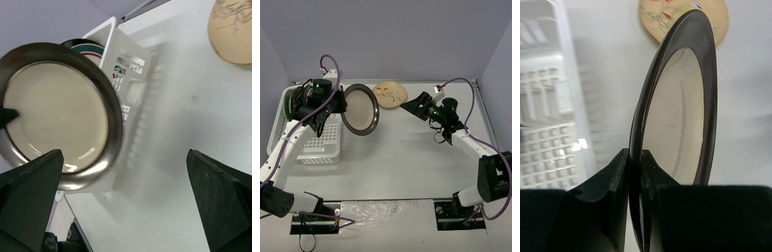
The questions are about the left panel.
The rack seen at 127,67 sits 38cm from the gripper's fingertips.
